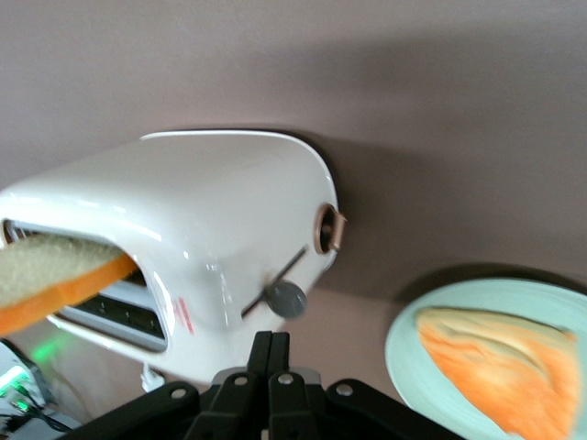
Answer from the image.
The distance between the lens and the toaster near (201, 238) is 17.6 cm.
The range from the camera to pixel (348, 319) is 35.5 cm.
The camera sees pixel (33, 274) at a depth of 19.7 cm.
